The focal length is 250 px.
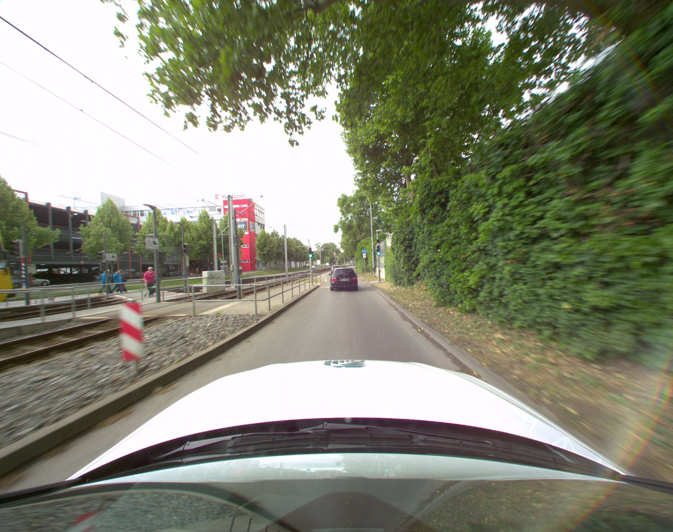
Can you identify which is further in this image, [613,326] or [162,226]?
[162,226]

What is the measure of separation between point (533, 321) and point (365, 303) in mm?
7034

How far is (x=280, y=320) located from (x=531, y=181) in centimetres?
634

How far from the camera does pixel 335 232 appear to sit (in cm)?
4927

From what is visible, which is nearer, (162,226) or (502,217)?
(502,217)

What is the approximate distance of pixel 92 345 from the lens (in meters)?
5.43

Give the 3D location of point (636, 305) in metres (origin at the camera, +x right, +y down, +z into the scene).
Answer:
(3.12, 0.42, 2.66)

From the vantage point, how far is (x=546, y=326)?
11.8ft

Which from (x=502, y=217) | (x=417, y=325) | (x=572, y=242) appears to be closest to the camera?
(x=572, y=242)

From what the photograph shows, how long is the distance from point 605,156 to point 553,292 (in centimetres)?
162

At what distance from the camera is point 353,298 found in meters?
12.0

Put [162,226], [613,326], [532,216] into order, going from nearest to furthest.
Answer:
[613,326] → [532,216] → [162,226]

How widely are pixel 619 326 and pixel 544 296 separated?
77cm

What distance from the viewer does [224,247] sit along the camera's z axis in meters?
48.8

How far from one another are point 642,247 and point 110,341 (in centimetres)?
906

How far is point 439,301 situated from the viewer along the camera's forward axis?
756 cm

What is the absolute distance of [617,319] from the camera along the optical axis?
9.16 ft

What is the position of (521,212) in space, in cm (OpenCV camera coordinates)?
(262, -74, 365)

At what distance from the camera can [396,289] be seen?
13494mm

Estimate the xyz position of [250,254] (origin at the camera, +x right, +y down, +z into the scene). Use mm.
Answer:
(-28176, -2924, 78010)

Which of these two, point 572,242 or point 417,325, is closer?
point 572,242

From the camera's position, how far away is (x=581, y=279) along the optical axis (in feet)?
10.0

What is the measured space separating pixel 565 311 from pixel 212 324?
6785 mm
